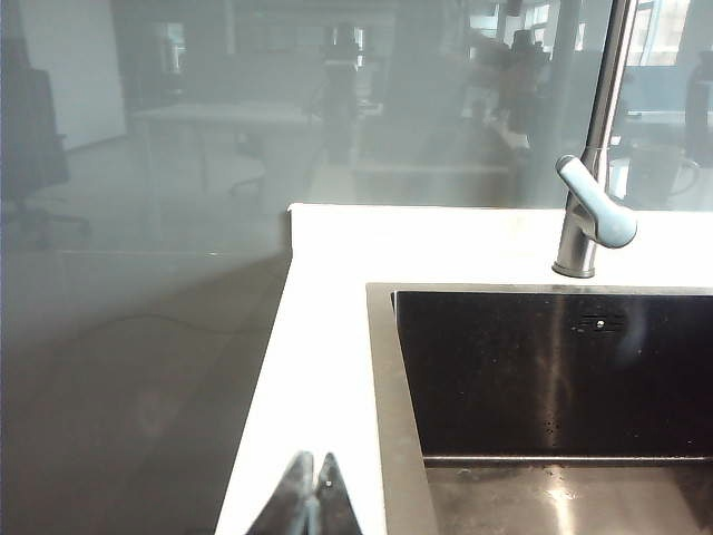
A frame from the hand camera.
Operator: The spot at pixel (167, 354) and the spot at pixel (57, 103): which is further from the camera?
1: the spot at pixel (167, 354) 2: the spot at pixel (57, 103)
Robot: 1: the spot at pixel (167, 354)
Operator: Judging from the image, how far is the spot at pixel (446, 136) from the spot at pixel (139, 71)?
1: 36 centimeters 2: 20 centimeters
Robot: 1: 36 centimeters
Operator: the depth at the spot at pixel (139, 71)?
1: 105 centimeters 2: 195 centimeters 3: 57 centimeters 4: 362 centimeters
Robot: 3: 57 centimeters
